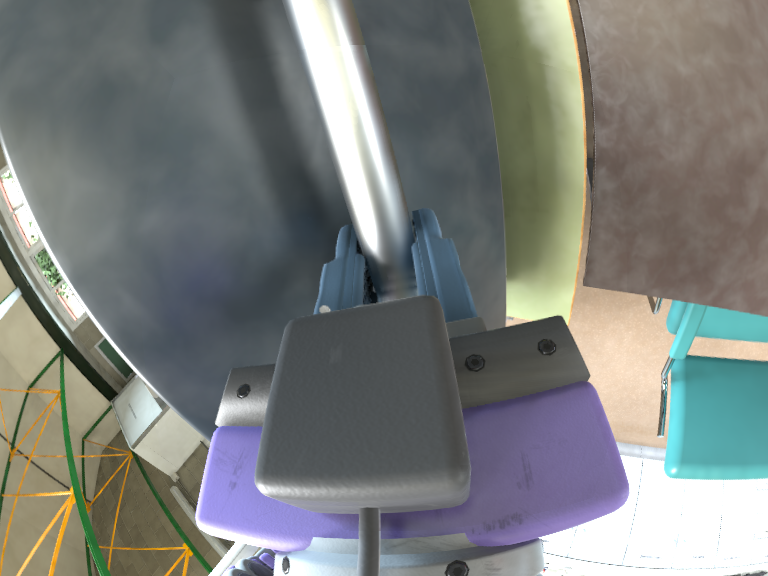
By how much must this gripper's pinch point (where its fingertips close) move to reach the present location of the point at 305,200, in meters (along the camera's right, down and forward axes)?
(-0.046, -0.022, 0.001)

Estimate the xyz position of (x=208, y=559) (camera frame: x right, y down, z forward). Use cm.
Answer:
(-178.1, 275.6, 191.2)

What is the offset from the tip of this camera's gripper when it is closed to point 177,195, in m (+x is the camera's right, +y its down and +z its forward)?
(-0.100, -0.018, -0.038)

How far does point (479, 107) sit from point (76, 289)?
27.8cm

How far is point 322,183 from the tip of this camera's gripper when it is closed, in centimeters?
4.9

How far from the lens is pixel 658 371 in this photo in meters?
1.172

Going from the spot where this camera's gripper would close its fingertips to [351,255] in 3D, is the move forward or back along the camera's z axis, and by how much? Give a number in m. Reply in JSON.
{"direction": "back", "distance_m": 0.028}

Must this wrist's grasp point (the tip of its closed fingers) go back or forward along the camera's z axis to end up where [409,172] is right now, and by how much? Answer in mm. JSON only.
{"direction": "forward", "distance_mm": 30}

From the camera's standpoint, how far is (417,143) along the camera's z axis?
18.1cm

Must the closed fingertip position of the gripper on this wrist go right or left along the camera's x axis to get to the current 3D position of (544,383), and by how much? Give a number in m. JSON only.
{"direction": "right", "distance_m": 0.031}

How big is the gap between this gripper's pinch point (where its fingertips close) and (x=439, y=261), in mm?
50

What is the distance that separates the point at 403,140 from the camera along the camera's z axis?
0.174 metres

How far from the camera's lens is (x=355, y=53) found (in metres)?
0.082

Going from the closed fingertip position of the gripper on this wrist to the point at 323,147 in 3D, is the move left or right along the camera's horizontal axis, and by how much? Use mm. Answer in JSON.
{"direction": "left", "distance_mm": 36}

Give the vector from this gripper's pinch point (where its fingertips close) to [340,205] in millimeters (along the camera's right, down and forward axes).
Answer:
(-28, -22, 13)

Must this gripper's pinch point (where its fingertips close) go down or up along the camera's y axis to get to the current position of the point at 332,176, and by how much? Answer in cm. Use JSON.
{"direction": "up", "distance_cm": 3.6}

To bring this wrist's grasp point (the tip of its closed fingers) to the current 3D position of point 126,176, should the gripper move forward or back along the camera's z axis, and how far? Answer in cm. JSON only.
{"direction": "back", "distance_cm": 5.6}

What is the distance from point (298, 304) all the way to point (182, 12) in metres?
0.174

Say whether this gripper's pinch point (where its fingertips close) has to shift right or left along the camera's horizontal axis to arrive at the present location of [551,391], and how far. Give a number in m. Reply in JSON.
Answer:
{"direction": "right", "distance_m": 0.032}

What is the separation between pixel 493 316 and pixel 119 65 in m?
0.355
